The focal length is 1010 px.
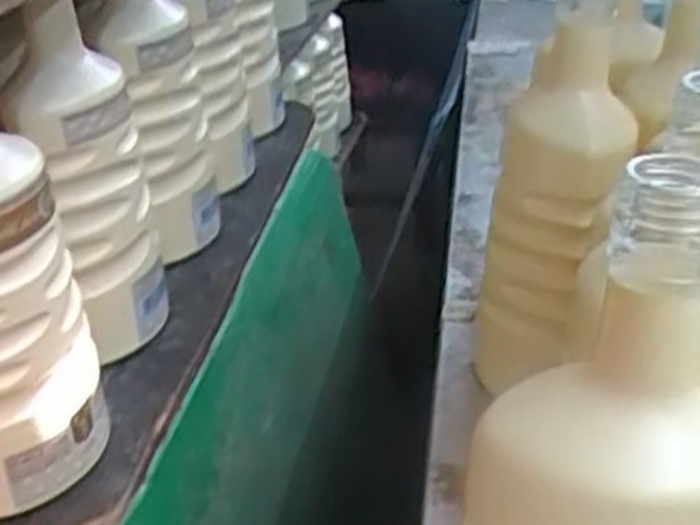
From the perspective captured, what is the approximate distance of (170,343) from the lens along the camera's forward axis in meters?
0.634

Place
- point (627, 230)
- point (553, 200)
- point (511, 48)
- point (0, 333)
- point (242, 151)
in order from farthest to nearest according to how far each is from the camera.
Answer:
point (511, 48)
point (242, 151)
point (553, 200)
point (0, 333)
point (627, 230)

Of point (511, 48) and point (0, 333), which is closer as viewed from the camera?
point (0, 333)

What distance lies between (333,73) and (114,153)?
27.49 inches

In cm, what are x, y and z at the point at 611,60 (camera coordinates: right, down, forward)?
(14.5, -11.3, 57.3)

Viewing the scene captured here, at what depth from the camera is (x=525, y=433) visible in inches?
12.56

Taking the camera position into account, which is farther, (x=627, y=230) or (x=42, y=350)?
(x=42, y=350)

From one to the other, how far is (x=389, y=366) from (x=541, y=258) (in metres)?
0.624

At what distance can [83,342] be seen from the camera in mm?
515

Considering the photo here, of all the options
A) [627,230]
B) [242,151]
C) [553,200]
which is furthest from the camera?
[242,151]

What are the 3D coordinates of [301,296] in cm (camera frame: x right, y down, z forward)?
(-3.8, 2.6, 79.3)

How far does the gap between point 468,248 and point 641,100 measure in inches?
7.57

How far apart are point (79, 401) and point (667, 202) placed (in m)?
0.331

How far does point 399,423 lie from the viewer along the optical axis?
1150 millimetres

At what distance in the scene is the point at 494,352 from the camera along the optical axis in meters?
0.589

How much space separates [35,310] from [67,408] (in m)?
0.061

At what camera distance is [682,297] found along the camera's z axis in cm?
28.7

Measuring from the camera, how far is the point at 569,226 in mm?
513

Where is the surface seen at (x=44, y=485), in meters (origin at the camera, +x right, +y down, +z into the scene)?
(-0.154, 0.112, 0.505)

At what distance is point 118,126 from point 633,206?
13.47 inches

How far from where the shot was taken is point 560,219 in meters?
0.515

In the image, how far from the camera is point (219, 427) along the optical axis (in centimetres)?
63.0

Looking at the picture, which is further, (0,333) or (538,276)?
(538,276)
